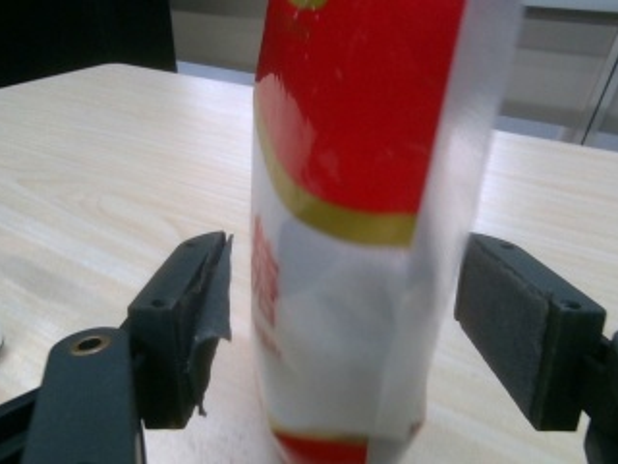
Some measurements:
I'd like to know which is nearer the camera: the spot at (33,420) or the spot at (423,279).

the spot at (33,420)

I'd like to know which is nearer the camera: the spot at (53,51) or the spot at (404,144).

the spot at (404,144)

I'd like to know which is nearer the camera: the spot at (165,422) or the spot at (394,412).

the spot at (165,422)

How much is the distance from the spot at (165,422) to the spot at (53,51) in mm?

about 1314 millimetres

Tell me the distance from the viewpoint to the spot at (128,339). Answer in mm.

about 66 millimetres

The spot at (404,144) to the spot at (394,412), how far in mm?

about 66 millimetres

